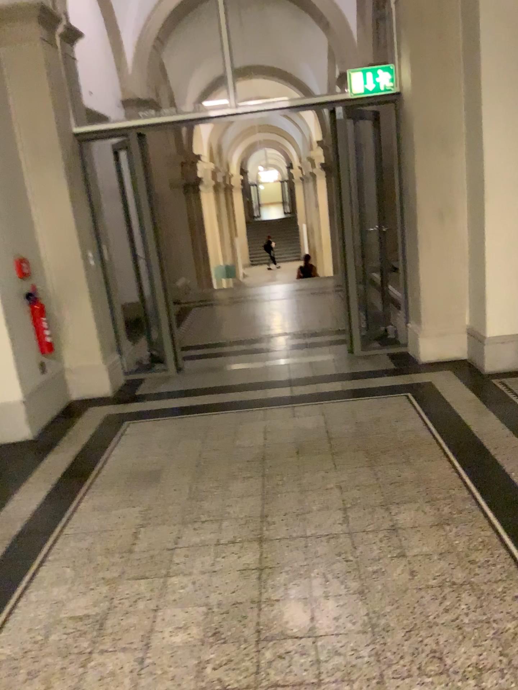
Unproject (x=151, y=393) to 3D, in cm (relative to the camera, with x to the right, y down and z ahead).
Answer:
(-89, 47, 478)

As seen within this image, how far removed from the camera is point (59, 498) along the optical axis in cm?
320

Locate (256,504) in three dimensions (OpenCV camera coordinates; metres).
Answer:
(-0.01, 0.85, 2.92)

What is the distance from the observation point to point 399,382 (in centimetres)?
439

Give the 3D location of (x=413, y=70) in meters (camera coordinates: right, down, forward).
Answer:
(1.17, -2.02, 4.34)

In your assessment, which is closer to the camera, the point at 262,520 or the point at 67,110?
the point at 262,520

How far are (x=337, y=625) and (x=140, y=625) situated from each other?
0.73 m

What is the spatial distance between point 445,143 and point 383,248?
100 centimetres

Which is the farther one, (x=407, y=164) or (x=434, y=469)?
(x=407, y=164)

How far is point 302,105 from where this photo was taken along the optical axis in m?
4.68

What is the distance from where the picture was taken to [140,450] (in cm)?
374

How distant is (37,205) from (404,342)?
3.19 m

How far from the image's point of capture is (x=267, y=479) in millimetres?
3158

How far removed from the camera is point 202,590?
2.31 meters

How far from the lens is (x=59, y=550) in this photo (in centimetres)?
271

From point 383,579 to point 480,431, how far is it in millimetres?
1468

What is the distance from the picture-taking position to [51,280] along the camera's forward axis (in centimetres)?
468

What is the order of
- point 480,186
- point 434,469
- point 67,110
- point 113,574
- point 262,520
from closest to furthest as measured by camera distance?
1. point 113,574
2. point 262,520
3. point 434,469
4. point 480,186
5. point 67,110

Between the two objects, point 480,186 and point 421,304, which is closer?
point 480,186

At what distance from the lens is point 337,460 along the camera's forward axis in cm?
329

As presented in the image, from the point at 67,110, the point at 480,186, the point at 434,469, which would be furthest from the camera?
the point at 67,110

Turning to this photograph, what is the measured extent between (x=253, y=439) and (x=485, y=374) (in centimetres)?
187

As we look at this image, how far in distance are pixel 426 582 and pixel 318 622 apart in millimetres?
465
